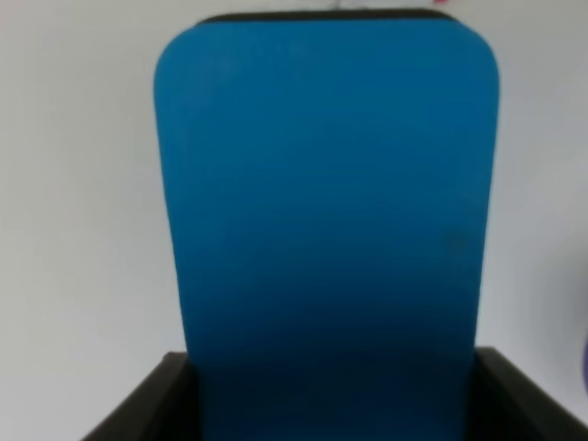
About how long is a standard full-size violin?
A full-size violin is about 60 centimetres long.
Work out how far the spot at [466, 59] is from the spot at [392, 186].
I'd say 2.4 centimetres.
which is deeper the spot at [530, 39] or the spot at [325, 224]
I'd go with the spot at [530, 39].
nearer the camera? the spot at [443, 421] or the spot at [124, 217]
The spot at [443, 421] is the nearer one.
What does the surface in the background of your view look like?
Plain, pale grey
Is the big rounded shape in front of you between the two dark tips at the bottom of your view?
Yes
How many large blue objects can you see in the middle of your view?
Just one
